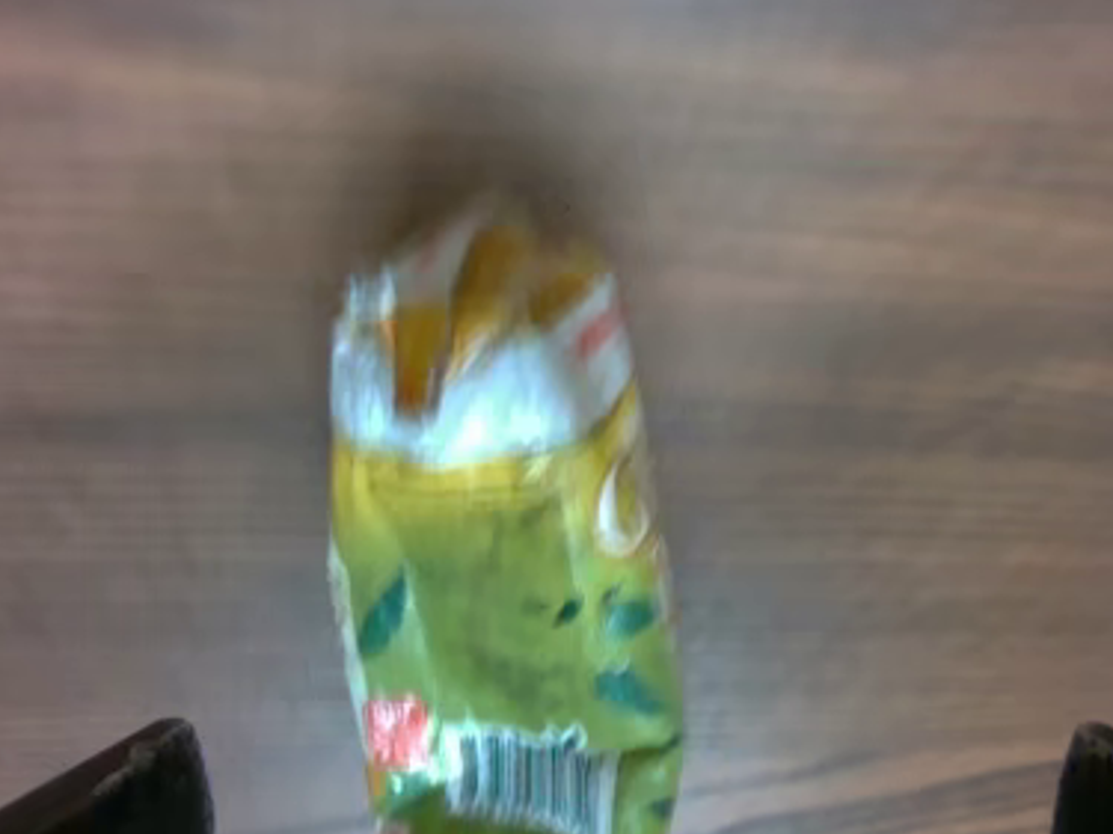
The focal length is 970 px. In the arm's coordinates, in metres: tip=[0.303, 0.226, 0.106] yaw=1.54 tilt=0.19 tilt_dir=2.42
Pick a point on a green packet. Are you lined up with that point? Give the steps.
Green packet: pixel (500, 559)
Spot straight below the gripper: (581, 533)
Gap right in the picture ≈ -0.013 m
Gap up in the picture ≈ -0.004 m
Picture right, in the arm's axes = (cos(yaw), sin(yaw)) = (cos(1.54), sin(1.54)) = (0.031, 1.000)
Picture up, in the arm's axes = (-sin(yaw), cos(yaw)) = (-1.000, 0.031)
Move = gap right × picture right + gap up × picture up = -0.013 × (0.031, 1.000) + (-0.004) × (-1.000, 0.031) = (0.004, -0.013) m
New position = tip + move = (0.303, 0.226) + (0.004, -0.013) = (0.307, 0.213) m
Distance to move = √(0.004² + (-0.013)²) = 0.014 m
Lined up (within 0.02 m)? 0.014 < 0.02, so yes
